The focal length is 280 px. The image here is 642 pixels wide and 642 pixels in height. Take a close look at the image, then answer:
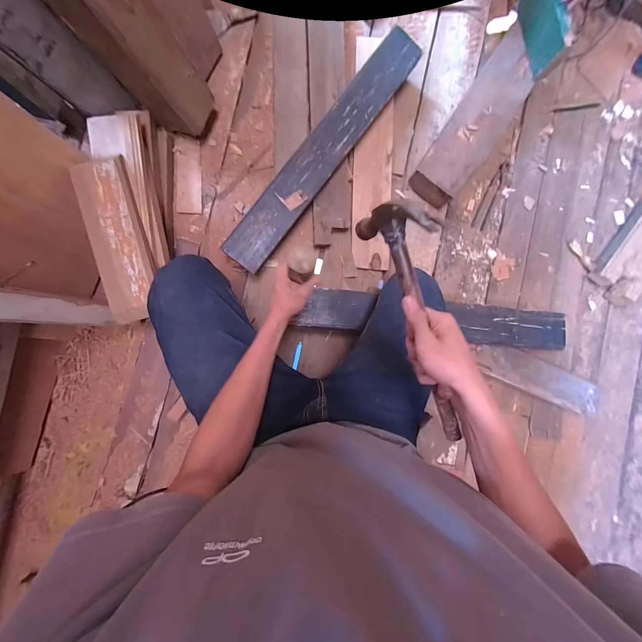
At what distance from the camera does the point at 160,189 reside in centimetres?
67.8

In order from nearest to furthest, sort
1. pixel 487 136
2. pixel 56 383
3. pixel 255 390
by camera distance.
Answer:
pixel 255 390 → pixel 56 383 → pixel 487 136

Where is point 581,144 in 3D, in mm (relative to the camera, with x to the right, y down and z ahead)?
(819, -553, 876)

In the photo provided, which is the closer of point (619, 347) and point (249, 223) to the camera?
point (249, 223)

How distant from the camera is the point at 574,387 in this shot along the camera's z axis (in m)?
0.789

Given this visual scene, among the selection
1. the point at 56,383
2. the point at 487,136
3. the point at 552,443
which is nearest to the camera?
the point at 56,383

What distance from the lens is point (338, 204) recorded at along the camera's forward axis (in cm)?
76.4

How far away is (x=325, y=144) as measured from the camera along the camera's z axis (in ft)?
2.288

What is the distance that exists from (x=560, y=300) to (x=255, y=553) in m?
1.049

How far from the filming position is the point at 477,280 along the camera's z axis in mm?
831

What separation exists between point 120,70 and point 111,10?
12.0cm

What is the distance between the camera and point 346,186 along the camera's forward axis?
766 mm

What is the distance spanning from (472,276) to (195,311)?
0.762m

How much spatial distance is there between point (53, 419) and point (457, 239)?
1182 mm

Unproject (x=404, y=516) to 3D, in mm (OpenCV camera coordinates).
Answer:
(70, 165, 234)

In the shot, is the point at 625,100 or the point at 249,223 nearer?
the point at 249,223

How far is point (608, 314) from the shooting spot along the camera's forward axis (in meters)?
0.874

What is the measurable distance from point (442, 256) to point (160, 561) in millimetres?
862

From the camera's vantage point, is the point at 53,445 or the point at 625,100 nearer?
the point at 53,445

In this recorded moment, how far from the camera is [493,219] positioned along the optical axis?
0.833m

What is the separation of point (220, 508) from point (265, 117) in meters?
0.892

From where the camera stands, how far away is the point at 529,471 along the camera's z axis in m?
0.311

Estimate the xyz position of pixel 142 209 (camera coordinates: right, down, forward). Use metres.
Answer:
(-0.386, -0.241, 0.604)
